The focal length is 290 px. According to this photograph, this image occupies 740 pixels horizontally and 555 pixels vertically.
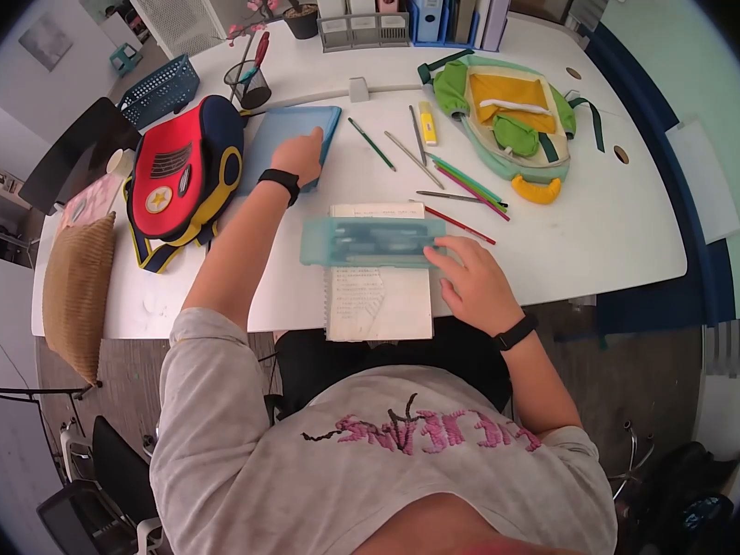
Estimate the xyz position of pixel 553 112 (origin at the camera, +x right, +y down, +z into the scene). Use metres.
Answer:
(0.417, -0.375, 0.460)

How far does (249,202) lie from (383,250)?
200 millimetres

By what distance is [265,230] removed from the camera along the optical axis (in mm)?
355

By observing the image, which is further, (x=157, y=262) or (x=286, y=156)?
(x=157, y=262)

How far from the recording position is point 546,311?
117.1 centimetres

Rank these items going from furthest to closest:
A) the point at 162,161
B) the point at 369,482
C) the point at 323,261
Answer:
the point at 162,161 > the point at 323,261 > the point at 369,482

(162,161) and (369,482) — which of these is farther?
(162,161)

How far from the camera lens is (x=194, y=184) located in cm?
40.1

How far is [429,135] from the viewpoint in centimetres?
50.2

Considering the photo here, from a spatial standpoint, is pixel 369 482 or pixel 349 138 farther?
pixel 349 138

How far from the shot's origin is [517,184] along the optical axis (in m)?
0.458

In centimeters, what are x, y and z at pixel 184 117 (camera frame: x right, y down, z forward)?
(-43.4, -38.2, 48.5)

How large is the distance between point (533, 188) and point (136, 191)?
0.780 metres

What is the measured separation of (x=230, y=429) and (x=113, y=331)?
59.7 centimetres

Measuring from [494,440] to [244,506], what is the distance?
0.258 metres

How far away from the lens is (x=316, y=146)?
44.0 centimetres

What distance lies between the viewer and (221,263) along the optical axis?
307mm

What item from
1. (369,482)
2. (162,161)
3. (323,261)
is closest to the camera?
(369,482)

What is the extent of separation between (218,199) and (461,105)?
50.7cm

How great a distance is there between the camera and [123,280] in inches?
19.80

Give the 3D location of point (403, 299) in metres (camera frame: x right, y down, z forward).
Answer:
(0.048, 0.031, 0.404)

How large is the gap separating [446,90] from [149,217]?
2.083 feet

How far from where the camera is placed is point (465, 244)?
36.0 centimetres
